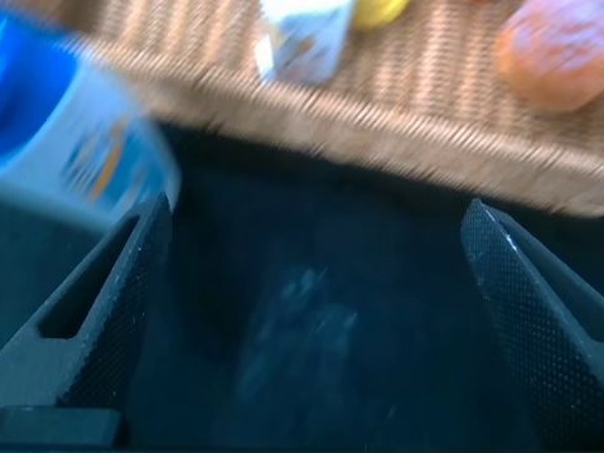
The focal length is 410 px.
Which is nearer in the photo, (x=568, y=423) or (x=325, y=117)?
(x=568, y=423)

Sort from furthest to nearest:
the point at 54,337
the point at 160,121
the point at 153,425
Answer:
1. the point at 160,121
2. the point at 153,425
3. the point at 54,337

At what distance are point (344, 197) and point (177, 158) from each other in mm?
111

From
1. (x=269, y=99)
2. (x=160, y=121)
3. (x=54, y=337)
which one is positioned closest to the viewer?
(x=54, y=337)

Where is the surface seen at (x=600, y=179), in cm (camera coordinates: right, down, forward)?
(15.1, -2.4, 21.2)

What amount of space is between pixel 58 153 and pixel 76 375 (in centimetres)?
8.9

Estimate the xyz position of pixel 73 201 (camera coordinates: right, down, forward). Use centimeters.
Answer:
(-9.0, -1.0, 15.7)

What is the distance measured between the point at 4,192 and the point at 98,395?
0.299 feet

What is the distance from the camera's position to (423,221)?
260 millimetres

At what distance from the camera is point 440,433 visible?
0.239 metres

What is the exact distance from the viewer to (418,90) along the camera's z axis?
0.272 meters

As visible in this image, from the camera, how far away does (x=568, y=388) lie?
80mm

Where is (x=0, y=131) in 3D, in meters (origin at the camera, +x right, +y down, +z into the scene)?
(-0.083, -0.026, 0.109)

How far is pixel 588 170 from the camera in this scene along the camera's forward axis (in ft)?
0.674

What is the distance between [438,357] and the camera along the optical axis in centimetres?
24.6

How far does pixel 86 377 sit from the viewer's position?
0.072 meters

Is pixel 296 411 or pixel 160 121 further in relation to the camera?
pixel 160 121

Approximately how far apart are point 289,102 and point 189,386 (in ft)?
0.558

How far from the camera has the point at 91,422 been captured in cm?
6.1

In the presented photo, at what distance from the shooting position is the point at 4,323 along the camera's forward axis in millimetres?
237

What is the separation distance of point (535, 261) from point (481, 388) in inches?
6.87

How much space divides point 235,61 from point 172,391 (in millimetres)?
212
